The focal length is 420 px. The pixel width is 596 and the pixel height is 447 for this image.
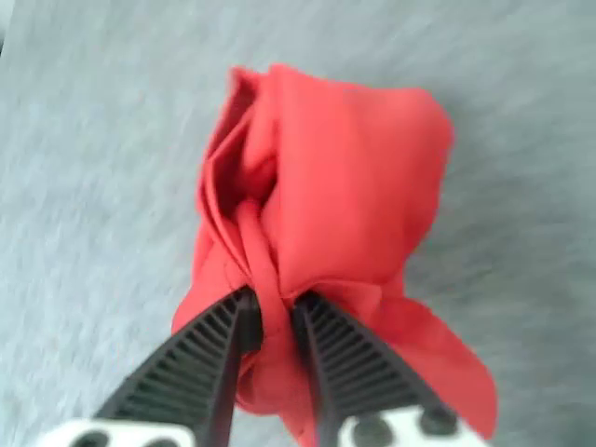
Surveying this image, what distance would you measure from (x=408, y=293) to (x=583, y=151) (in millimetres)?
140

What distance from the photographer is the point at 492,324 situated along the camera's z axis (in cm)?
25.8

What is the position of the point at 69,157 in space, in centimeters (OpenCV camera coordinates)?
(-18.4, -5.4, 34.2)

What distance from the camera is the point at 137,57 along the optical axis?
34.4 cm

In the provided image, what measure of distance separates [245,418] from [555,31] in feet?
1.076

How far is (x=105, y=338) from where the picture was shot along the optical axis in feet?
1.015

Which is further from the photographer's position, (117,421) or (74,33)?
(74,33)

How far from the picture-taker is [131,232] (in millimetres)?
319

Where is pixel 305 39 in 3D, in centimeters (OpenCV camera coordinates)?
(0.7, -13.8, 31.5)

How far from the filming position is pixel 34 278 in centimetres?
33.0

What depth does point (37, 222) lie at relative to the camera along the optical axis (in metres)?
0.338

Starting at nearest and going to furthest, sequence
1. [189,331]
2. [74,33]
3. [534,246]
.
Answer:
[189,331] → [534,246] → [74,33]

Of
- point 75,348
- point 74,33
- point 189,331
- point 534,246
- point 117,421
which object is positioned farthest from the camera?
point 74,33

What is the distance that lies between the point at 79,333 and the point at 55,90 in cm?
20.3

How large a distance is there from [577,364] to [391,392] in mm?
221

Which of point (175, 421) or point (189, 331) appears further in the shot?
point (189, 331)

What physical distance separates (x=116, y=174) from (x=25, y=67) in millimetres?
142

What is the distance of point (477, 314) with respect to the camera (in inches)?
10.25

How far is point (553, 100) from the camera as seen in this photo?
271 millimetres

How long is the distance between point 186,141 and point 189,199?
46 mm

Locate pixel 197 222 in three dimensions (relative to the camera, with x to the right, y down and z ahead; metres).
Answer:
(-0.073, -0.002, 0.309)

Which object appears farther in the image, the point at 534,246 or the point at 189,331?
the point at 534,246

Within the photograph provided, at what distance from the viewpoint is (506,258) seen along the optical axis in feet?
0.861
